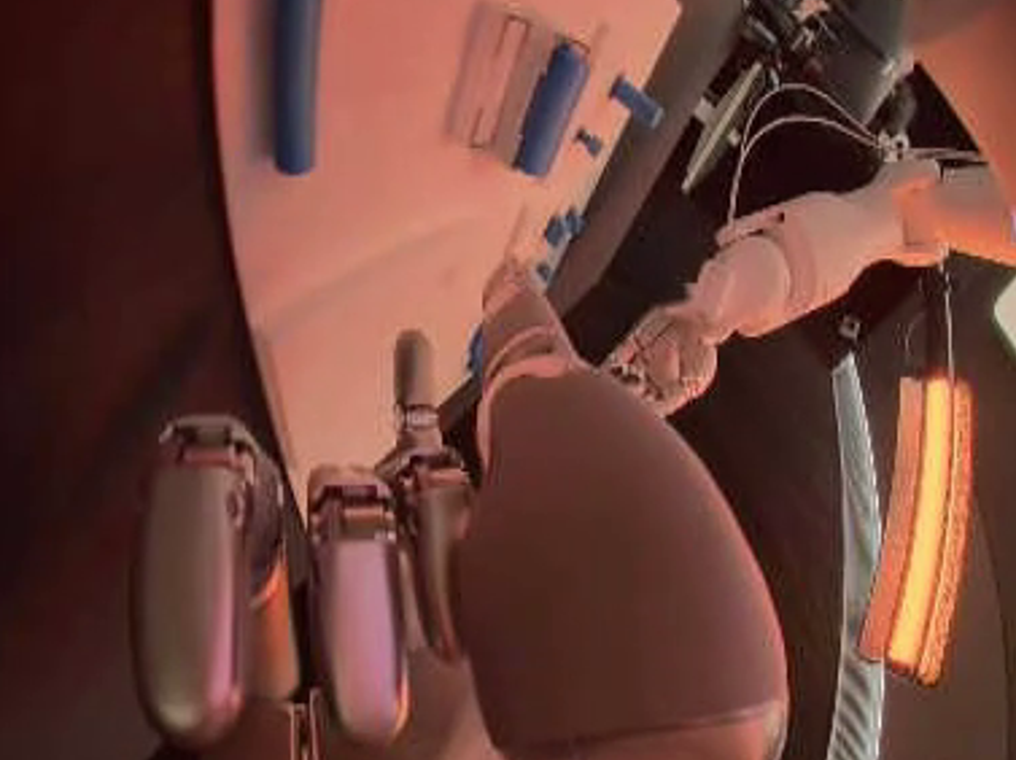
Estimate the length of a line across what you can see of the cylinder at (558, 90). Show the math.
Real span ~ 6.5 cm
Edge pixels: (526, 171), (577, 43)
Span in pixels = sqrt((577 - 526)**2 + (171 - 43)**2) = 138 px
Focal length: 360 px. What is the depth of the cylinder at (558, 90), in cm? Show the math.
Depth = focal length * real span / span in pixels = 360 * 6.5 / 138 = 17.0 cm
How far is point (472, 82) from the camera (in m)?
0.141
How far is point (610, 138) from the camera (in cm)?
31.7
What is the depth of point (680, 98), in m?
0.420
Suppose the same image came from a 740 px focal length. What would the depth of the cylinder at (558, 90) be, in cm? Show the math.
Depth = focal length * real span / span in pixels = 740 * 6.5 / 138 = 34.9 cm
